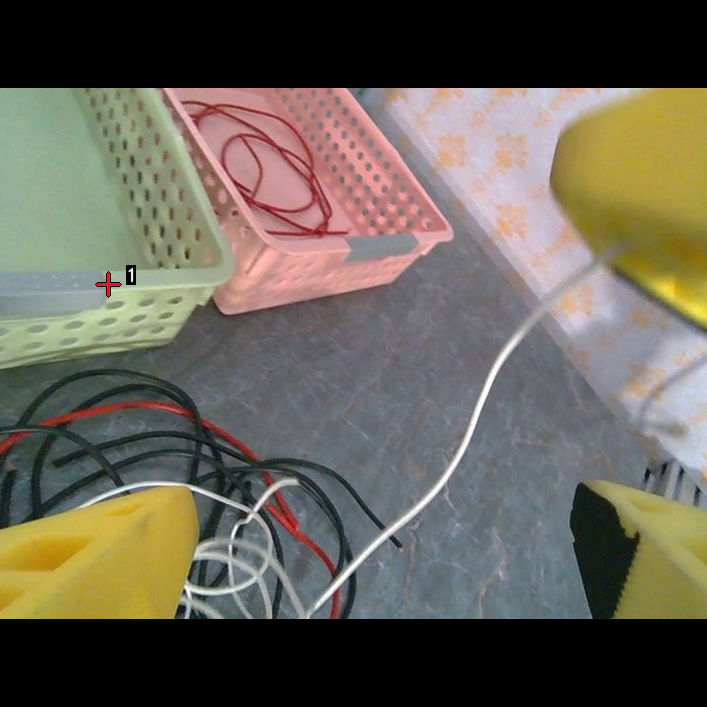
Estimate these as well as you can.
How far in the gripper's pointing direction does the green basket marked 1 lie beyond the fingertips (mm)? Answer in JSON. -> {"answer_mm": 111}
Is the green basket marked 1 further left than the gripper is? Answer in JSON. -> {"answer": true}
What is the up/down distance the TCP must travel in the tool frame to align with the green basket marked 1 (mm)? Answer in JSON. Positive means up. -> {"up_mm": 6}
